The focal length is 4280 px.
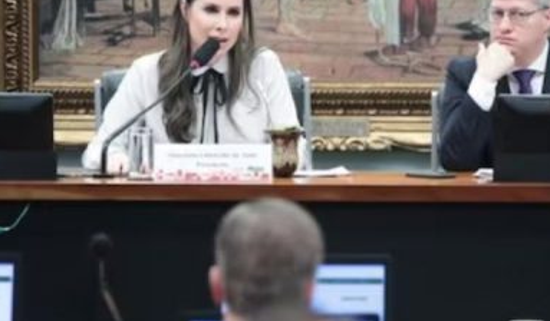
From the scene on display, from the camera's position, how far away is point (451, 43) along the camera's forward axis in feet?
63.7

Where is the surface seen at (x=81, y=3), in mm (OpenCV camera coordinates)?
(-881, -715, 19473)

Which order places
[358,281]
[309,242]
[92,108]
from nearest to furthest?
1. [309,242]
2. [358,281]
3. [92,108]

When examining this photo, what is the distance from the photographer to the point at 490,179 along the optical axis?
14.1 meters

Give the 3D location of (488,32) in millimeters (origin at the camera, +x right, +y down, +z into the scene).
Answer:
(969, -582, 19366)

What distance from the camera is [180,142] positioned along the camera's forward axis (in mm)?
15086

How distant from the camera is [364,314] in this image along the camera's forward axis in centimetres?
1065

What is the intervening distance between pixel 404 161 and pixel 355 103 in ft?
1.12

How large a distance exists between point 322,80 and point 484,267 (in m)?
5.98

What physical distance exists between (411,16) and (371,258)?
8285 mm

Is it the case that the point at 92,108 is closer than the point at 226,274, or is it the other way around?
the point at 226,274

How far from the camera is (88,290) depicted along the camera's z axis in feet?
43.8

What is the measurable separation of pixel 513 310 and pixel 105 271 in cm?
128

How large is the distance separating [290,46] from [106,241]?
912 centimetres

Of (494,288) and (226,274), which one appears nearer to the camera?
(226,274)

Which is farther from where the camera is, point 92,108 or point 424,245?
point 92,108

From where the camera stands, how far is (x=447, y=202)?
13540 mm

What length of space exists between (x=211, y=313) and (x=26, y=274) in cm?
387

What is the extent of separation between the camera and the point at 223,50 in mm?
15077

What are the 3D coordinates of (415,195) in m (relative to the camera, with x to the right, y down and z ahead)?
(0.44, 0.11, 13.50)

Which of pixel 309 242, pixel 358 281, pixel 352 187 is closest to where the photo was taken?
pixel 309 242

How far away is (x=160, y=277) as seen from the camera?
13427mm

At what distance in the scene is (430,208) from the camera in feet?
44.5
